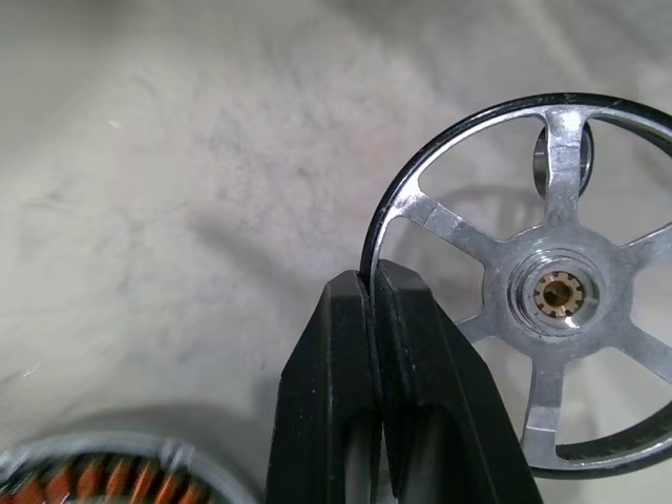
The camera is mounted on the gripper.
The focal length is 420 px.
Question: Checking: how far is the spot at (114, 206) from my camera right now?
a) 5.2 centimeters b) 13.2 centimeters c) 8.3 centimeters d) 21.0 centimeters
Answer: b

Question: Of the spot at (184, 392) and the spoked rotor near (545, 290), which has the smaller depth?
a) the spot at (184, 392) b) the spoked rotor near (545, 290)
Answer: b

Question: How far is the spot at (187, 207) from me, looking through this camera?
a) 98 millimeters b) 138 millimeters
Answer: b

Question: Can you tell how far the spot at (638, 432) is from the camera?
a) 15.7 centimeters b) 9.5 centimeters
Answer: b

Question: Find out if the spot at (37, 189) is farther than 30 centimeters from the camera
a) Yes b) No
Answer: b

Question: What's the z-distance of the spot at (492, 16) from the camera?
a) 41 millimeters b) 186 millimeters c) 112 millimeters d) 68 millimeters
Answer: b

